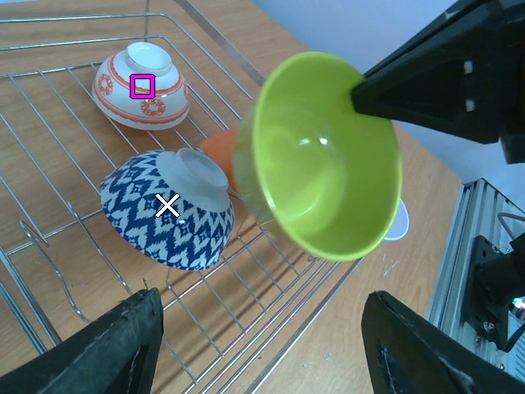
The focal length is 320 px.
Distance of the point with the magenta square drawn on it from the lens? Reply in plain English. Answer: The depth of the point with the magenta square drawn on it is 13.9 inches.
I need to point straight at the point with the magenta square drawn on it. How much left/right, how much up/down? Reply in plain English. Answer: Aligning the claw with the point with the magenta square drawn on it in the gripper's own frame takes 5.3 inches left and 1.0 inches up.
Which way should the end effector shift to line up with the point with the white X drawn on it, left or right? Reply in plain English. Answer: To reach the point with the white X drawn on it, the hand has to go left.
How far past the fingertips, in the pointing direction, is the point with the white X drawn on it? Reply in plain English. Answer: For the fingertips to be even with the point with the white X drawn on it, the arm must advance 5.0 inches.
